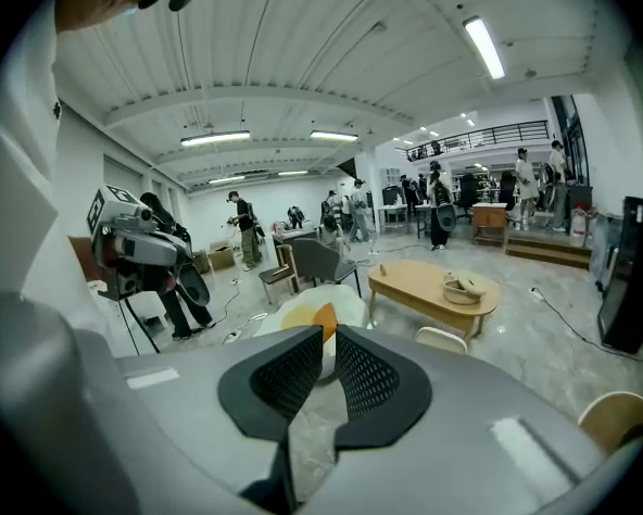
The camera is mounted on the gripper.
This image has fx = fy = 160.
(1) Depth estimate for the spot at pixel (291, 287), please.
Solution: 219.4 centimeters or so.
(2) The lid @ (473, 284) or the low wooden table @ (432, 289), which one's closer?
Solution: Looks like the lid.
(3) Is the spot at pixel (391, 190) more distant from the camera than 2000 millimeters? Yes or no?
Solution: yes
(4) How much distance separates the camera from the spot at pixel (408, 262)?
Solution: Its depth is about 136.8 centimeters.
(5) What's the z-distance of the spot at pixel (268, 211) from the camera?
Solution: Approximately 504.9 centimeters.
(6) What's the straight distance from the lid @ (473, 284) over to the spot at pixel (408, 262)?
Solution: Around 68.8 centimeters, point to point.
